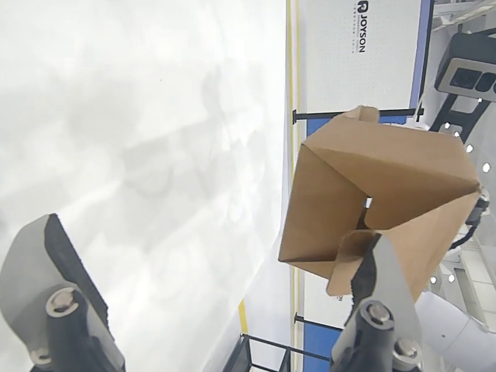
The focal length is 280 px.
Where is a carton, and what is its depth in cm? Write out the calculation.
Pixel: (418, 180)
Edge pixels: (293, 181), (455, 237)
Size in pixels = √((455 - 293)² + (237 - 181)²) = 171 px
True size ≈ 8.3 cm
Depth = focal length × true size / size in pixels = 280 × 8.3 / 171 = 13.6 cm
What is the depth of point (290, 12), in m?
2.483
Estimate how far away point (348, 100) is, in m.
2.648
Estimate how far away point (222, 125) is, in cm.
36.2
